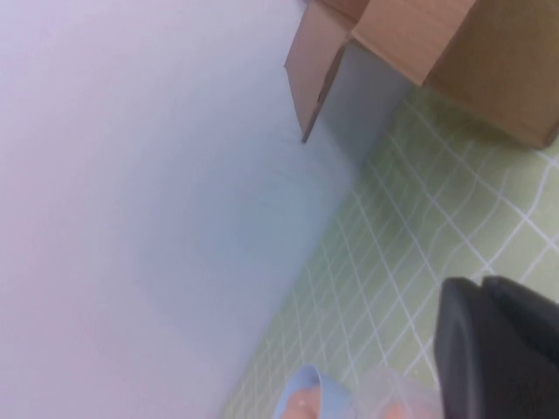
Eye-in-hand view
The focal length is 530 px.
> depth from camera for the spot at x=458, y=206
49.6 centimeters.
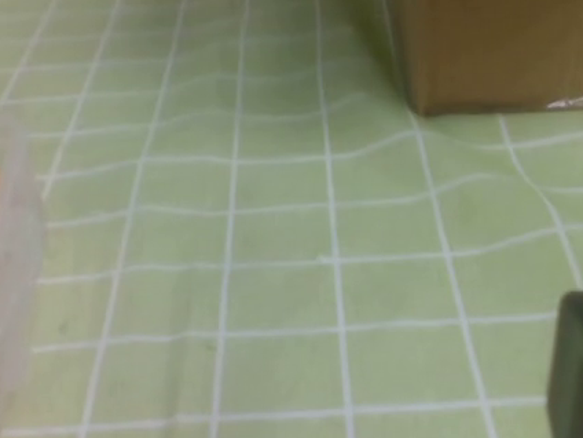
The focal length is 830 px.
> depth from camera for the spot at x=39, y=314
34.9 centimeters.
